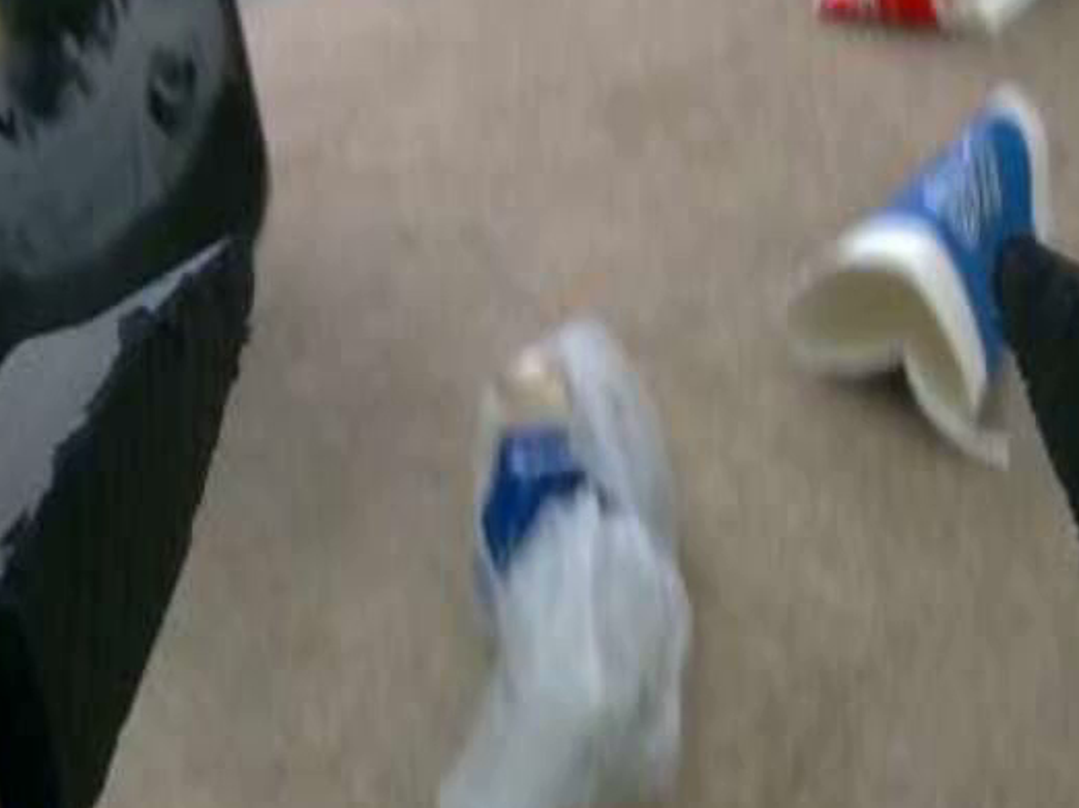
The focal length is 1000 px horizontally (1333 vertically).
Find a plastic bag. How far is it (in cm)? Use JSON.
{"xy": [577, 730], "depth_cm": 29.0}
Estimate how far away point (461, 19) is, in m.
0.789
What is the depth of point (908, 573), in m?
0.340
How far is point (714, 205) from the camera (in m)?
0.526
